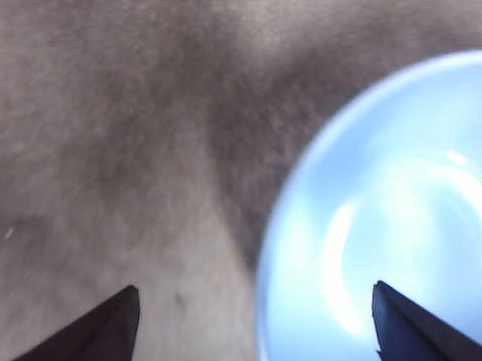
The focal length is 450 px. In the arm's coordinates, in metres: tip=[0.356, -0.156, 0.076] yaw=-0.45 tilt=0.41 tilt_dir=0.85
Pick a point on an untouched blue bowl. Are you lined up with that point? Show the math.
Untouched blue bowl: pixel (431, 191)
Where the gripper would land: (261, 296)
Offset right in the picture ≈ 0.069 m
Offset up in the picture ≈ 0.029 m
Picture right, in the arm's axes = (cos(yaw), sin(yaw)) = (cos(-0.45), sin(-0.45)) = (0.900, -0.435)
Picture up, in the arm's axes = (-sin(yaw), cos(yaw)) = (0.435, 0.900)
Move = offset right × picture right + offset up × picture up = 0.069 × (0.900, -0.435) + 0.029 × (0.435, 0.900) = (0.075, -0.004) m
Target = tip + move = (0.356, -0.156) + (0.075, -0.004) = (0.431, -0.160) m
Length of the move = √(0.075² + (-0.004)²) = 0.075 m
Lined up (within 0.02 m)? 0.075 ≥ 0.02, so no
